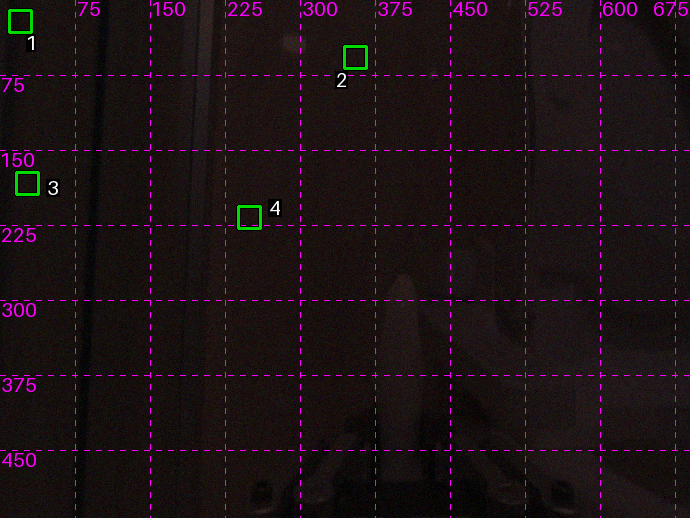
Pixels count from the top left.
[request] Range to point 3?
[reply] I'd estimate 0.374 m.
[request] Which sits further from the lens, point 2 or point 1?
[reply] Point 2 lies farther out.
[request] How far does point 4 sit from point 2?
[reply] Roughly 0.298 m in a straight line.
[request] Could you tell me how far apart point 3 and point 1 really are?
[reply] Best guess: 0.096 m.
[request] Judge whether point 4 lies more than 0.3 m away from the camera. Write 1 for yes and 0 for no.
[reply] 1
